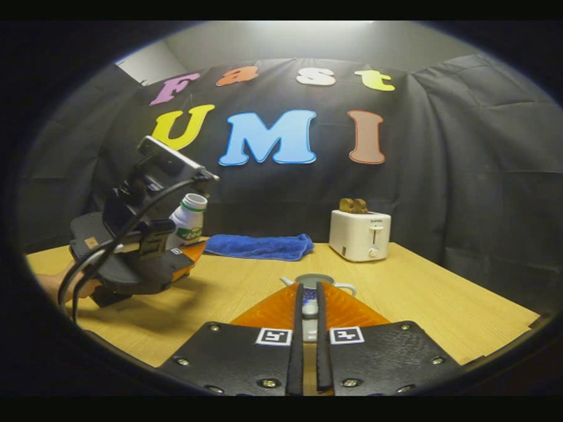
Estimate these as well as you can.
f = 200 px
Which is closest to the camera between the spot at x=304, y=92 and the spot at x=352, y=206?
Answer: the spot at x=352, y=206
Determine whether the spot at x=278, y=141 or the spot at x=209, y=292 is closer to the camera.
Answer: the spot at x=209, y=292
How far away from the viewer does the spot at x=195, y=267 sit (centimeters)? No need to be exact.
Answer: 43 cm
closer to camera: the spot at x=177, y=294 or the spot at x=218, y=127?
Answer: the spot at x=177, y=294
Length of the straight line joining the spot at x=195, y=267 and the spot at x=304, y=92 (centimeters)? No need to be exact.
Answer: 81 cm
